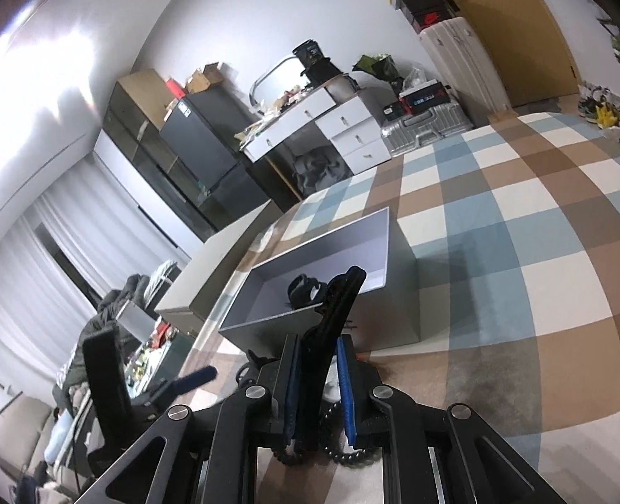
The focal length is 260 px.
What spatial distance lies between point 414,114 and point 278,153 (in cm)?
135.1

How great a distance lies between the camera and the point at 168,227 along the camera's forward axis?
9.475 feet

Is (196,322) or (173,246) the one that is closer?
(196,322)

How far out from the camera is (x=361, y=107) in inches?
54.19

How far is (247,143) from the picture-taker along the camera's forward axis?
5.922 feet

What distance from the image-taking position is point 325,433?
5.98 inches

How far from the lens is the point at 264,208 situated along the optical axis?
25.91 inches

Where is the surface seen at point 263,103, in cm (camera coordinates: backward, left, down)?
(-167.0, 35.5, -111.4)

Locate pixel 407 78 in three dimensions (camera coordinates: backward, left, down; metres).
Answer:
(-1.272, -0.594, -1.121)

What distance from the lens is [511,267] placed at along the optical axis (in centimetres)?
15.9

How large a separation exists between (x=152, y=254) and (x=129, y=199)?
818 mm

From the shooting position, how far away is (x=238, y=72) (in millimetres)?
1832

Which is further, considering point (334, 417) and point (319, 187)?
point (319, 187)

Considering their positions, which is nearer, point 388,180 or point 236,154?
point 388,180

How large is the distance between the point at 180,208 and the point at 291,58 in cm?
195.6

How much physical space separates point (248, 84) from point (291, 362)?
2.44 meters

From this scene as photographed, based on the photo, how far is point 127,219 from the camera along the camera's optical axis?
275.6cm

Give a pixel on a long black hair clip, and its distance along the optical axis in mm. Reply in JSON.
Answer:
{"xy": [333, 319], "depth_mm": 118}
